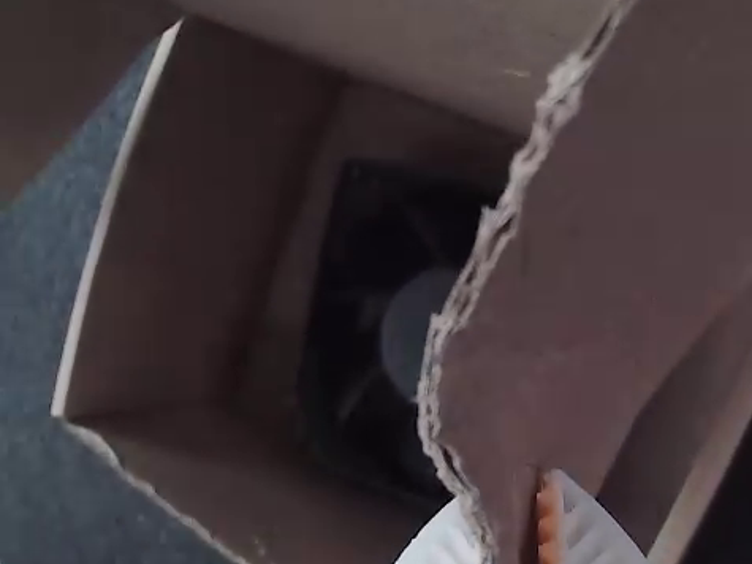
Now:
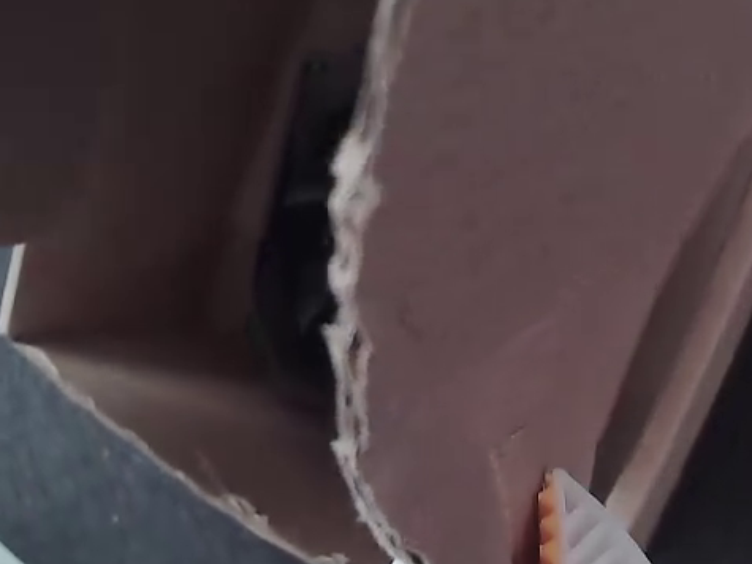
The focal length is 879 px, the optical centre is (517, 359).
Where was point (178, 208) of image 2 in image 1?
[221, 296]
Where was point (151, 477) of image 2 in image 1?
[185, 541]
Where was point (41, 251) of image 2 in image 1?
[95, 339]
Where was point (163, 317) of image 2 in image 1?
[206, 398]
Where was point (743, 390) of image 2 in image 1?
[747, 481]
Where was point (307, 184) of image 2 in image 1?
[349, 284]
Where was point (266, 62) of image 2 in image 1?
[305, 156]
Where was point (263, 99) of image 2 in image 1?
[301, 191]
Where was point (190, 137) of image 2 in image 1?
[234, 229]
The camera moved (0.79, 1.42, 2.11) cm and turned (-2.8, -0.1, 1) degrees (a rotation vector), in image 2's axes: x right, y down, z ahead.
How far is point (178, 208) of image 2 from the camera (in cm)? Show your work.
Match in image 1: (221, 296)
Lens distortion: too large to triangulate
Estimated depth ≈ 24.4 cm
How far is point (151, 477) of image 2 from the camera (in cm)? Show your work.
Match in image 1: (185, 541)
Lens distortion: too large to triangulate
Estimated depth ≈ 30.7 cm
